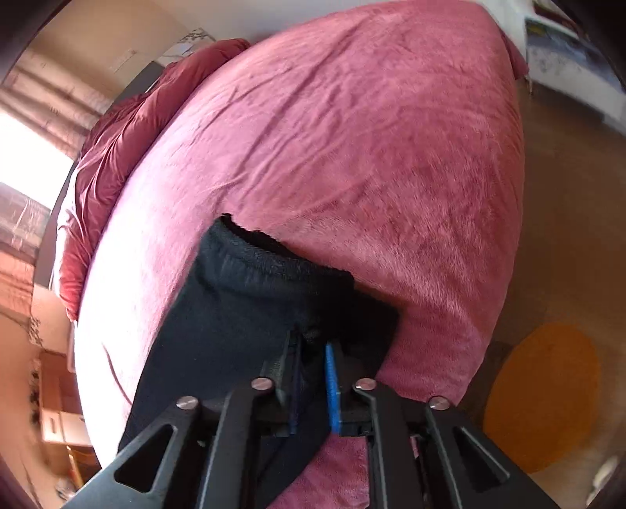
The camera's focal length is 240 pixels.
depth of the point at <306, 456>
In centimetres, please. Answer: Depth: 12.1 cm.
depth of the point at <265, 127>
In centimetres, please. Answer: Depth: 26.7 cm.
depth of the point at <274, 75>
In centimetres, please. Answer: Depth: 33.3 cm.
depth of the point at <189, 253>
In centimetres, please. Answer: Depth: 25.0 cm.
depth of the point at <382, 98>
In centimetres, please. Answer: Depth: 19.1 cm.
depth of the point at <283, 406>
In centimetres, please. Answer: Depth: 7.1 cm.
